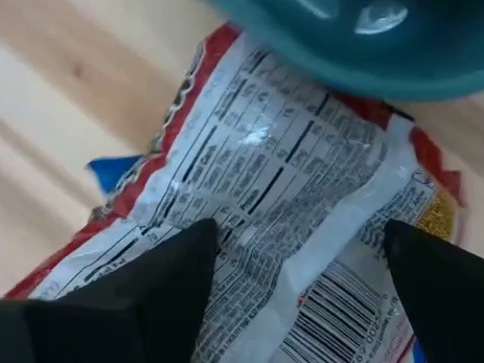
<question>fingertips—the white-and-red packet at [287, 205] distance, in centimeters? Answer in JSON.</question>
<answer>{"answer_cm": 1.1}</answer>
